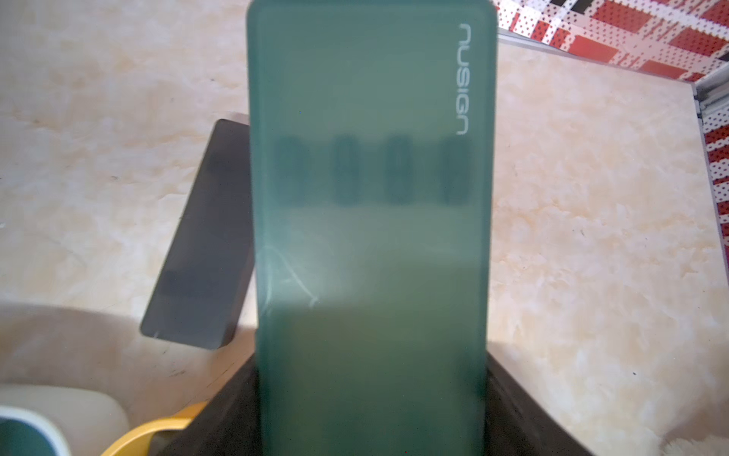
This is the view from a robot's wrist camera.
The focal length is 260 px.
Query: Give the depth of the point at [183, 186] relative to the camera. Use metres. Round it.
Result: Around 0.27 m
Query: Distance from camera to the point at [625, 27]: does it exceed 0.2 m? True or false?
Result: True
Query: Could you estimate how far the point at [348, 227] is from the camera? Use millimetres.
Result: Around 79 mm
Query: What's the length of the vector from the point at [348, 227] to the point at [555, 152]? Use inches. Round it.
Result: Around 14 in
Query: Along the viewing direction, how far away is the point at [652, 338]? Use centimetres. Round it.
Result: Around 29 cm
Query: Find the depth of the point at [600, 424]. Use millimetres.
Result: Around 263 mm
